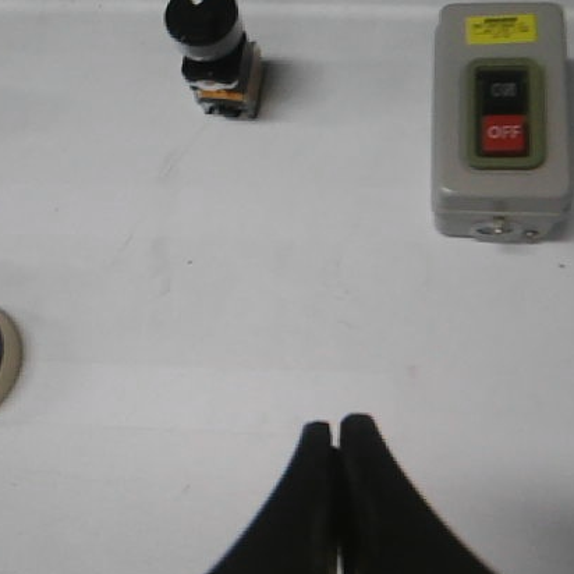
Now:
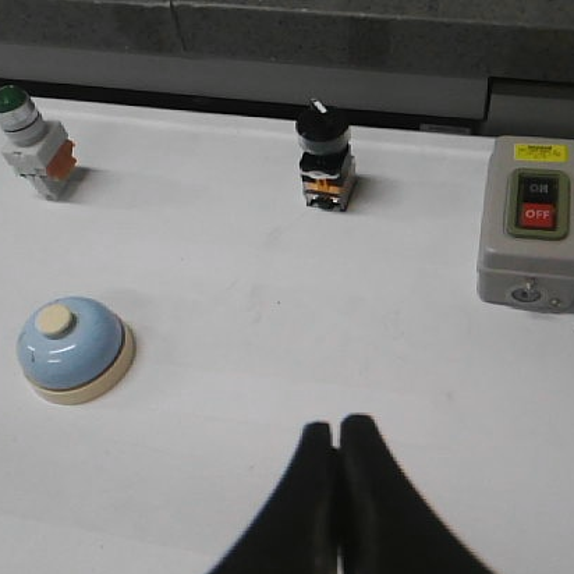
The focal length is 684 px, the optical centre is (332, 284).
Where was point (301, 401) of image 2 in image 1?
[238, 396]
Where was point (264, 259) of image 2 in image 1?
[162, 201]
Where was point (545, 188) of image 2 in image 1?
[511, 89]
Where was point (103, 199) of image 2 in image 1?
out of view
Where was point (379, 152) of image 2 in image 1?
[290, 20]
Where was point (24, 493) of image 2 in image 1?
out of view
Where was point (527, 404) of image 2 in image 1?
[499, 369]
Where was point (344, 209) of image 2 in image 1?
[255, 115]
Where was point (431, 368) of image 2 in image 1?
[383, 333]
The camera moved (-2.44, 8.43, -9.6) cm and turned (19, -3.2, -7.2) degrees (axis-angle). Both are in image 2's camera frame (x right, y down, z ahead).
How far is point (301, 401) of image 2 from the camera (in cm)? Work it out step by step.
Same point in image 1: (238, 396)
Lens distortion: small
Without the rotation = (238, 396) rotated by (-19, 3.2, 7.2) degrees = (238, 637)
Disparity in y = 637 − 401 = 236 px
Pixels from centre = 637 − 284 = 353 px
Depth = (focal length × move down − pixels from centre × move ahead) ÷ disparity = (684 × 8.43 − 353 × (-9.6)) ÷ 236 = (5766.12 − (-3388.8)) ÷ 236 = 9154.92 ÷ 236 = 38.8 cm
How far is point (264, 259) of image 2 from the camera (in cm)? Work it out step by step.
Same point in image 1: (162, 201)
Lens distortion: small
Without the rotation = (162, 201) rotated by (-19, 3.2, 7.2) degrees = (198, 411)
Disparity in y = 411 − 259 = 152 px
Pixels from centre = 411 − 284 = 127 px
Depth = (focal length × move down − pixels from centre × move ahead) ÷ disparity = (684 × 8.43 − 127 × (-9.6)) ÷ 152 = (5766.12 − (-1219.2)) ÷ 152 = 6985.32 ÷ 152 = 46.0 cm
